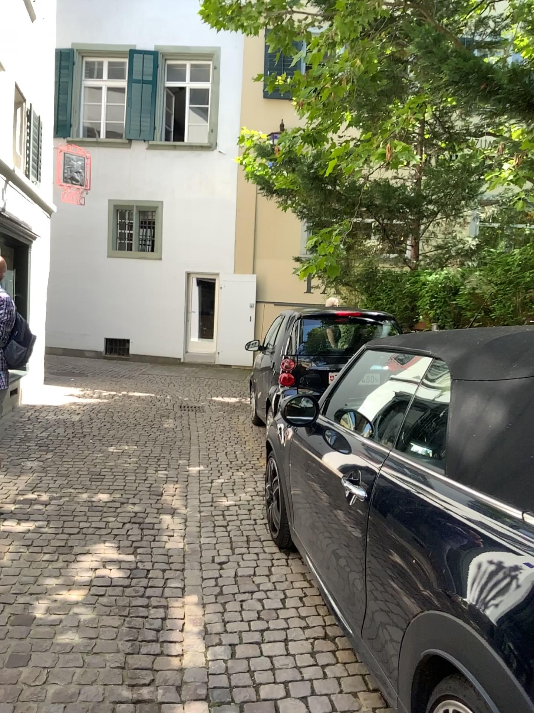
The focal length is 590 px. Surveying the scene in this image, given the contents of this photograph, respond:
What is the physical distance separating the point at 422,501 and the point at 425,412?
1.01 feet

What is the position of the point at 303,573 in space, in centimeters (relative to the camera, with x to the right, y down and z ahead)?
(19, 122, 330)

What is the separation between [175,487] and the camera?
4.75 m

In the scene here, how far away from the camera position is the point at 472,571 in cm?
136

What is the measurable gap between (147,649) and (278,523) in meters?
1.46

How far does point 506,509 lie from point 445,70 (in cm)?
385

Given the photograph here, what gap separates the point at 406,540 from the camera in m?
1.68

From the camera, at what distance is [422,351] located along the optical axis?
6.77 feet

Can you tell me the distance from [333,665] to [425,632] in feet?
3.58

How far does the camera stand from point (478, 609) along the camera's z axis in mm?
1327

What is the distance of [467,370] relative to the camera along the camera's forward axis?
71.6 inches

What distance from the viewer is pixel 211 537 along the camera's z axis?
3.79 meters

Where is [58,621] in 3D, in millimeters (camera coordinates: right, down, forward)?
(-955, 1213, 2697)

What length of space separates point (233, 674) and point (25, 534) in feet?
6.17

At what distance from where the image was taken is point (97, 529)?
12.5ft

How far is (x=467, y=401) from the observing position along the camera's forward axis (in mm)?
1740

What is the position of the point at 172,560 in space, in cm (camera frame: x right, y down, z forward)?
(-56, 119, 344)
